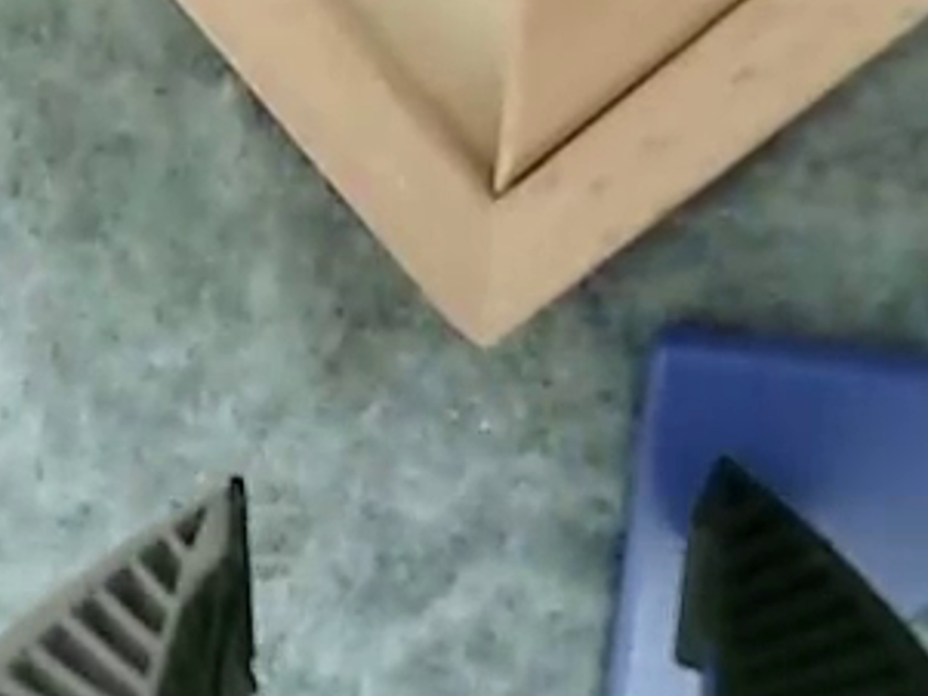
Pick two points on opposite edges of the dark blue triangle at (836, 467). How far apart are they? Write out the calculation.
Real span ~ 2.9 cm
Edge pixels: (756, 333), (922, 611)
Span in the image = sqrt((922 - 756)**2 + (611 - 333)**2) = 324 px
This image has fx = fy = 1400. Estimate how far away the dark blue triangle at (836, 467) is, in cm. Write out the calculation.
Distance from the camera = focal length * real span / span in the image = 1400 * 2.9 / 324 = 12.5 cm
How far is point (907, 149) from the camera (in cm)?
11.4
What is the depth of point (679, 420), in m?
0.120
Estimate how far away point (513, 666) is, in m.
0.133
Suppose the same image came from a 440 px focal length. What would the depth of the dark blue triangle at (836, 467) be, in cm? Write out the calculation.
Distance from the camera = focal length * real span / span in the image = 440 * 2.9 / 324 = 3.9 cm
